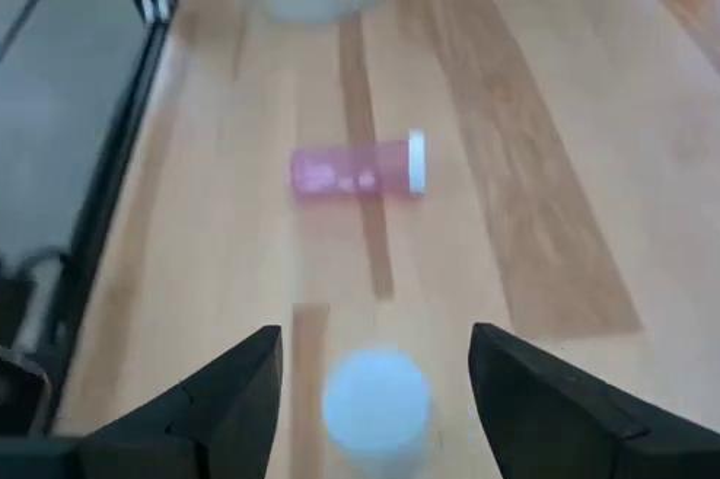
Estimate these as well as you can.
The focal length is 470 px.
<question>Which vertical adjustment, up or down in the camera picture, aims the jaws straight at the white cap?
Options: up | down</question>
<answer>down</answer>
